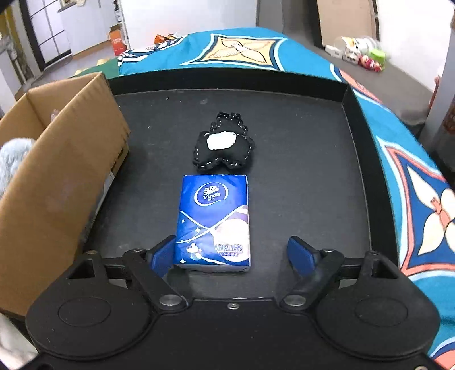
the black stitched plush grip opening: 5.2 cm.
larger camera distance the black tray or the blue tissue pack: The black tray.
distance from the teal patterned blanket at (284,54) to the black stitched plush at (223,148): 28.9 cm.
